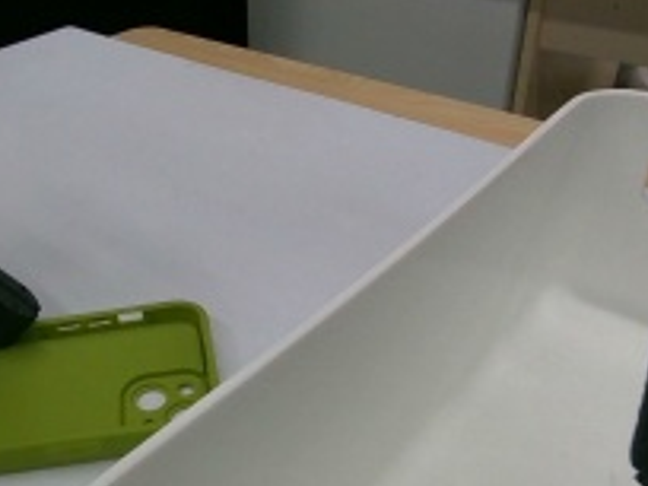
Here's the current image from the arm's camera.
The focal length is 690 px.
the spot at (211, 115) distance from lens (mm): 512
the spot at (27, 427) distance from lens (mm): 251
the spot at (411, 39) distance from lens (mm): 1693
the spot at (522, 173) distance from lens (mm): 245
